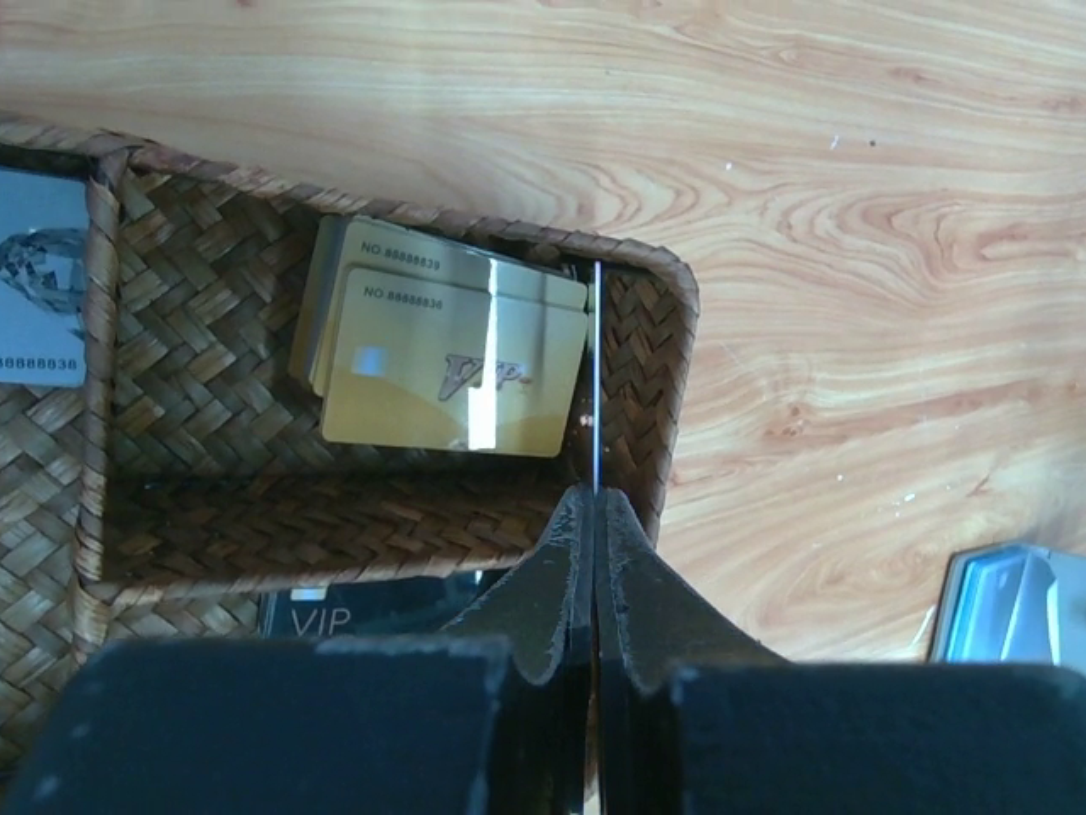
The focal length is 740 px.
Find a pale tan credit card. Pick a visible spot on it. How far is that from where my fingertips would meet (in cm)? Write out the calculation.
Where the fingertips would meet: at (595, 501), depth ≈ 14.9 cm
Pale tan credit card: at (411, 399), depth ≈ 23.6 cm
Forward = object depth - fingertip depth = 23.6 - 14.9 = 8.7 cm
Right of the fingertips ≈ -6.0 cm
Down from the fingertips ≈ -2.2 cm
Distance = √(forward² + right² + down²) = √(8.7² + (-6.0)² + (-2.2)²) = 10.8 cm
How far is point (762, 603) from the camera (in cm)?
39.6
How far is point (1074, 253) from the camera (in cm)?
47.3
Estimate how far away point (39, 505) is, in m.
0.21
